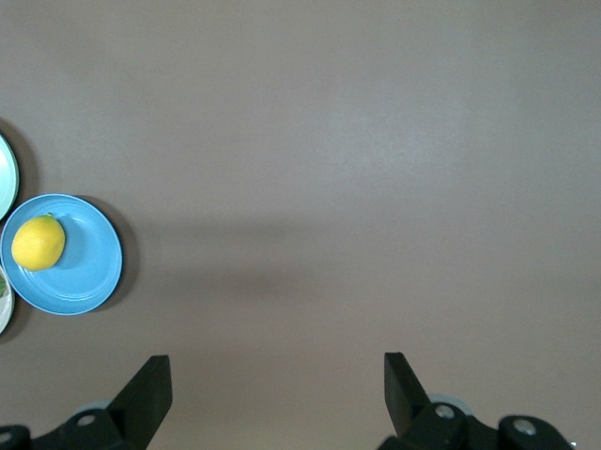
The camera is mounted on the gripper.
Find the depth of pixel [535, 130]. Give it in centimetres.
Answer: 54.1 cm
please estimate depth for the lemon at [38, 242]
Give it in centimetres.
Answer: 53.5 cm
what is distance of the blue plate at [88, 262] to the camera
Give it in centimetres.
Answer: 58.8 cm
What distance separates pixel [229, 247] from the camera? Give it in centimetres.
Answer: 58.4 cm
